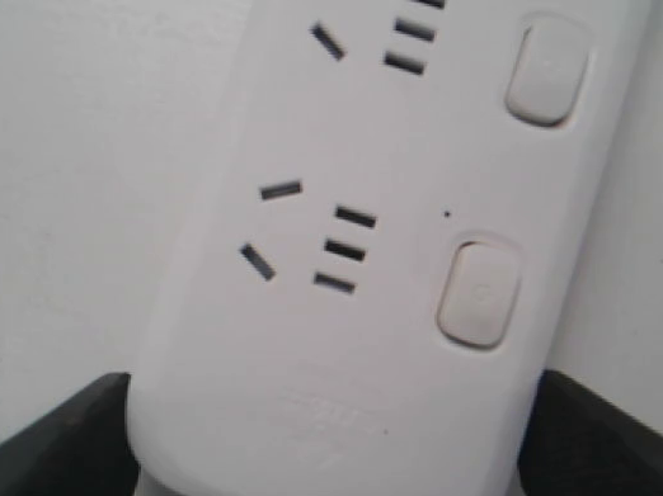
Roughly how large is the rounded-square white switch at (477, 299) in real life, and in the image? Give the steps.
True size ≈ 1.8 cm
Endpoints: (465, 343), (494, 246)
Size in pixels = sqrt((494 - 465)^2 + (343 - 246)^2) = 101 px
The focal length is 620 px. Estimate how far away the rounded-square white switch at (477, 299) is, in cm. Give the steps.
Depth = focal length * true size / size in pixels = 620 * 1.8 / 101 = 11.0 cm
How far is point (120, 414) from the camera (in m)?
0.111
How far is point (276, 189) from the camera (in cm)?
11.1
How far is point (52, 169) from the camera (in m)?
0.138
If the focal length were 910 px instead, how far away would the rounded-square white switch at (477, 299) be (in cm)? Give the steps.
Depth = focal length * true size / size in pixels = 910 * 1.8 / 101 = 16.2 cm
